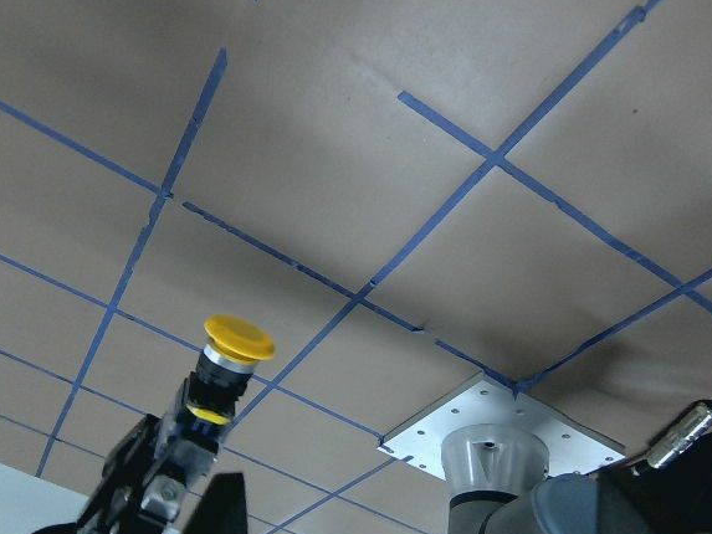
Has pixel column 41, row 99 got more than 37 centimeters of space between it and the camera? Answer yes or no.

yes

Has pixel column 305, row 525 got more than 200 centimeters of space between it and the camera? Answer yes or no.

no

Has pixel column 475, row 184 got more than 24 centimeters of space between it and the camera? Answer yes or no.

yes

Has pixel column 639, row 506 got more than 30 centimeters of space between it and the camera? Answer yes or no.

no

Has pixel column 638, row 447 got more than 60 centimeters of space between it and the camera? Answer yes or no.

yes

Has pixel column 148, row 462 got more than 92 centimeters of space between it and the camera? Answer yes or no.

no

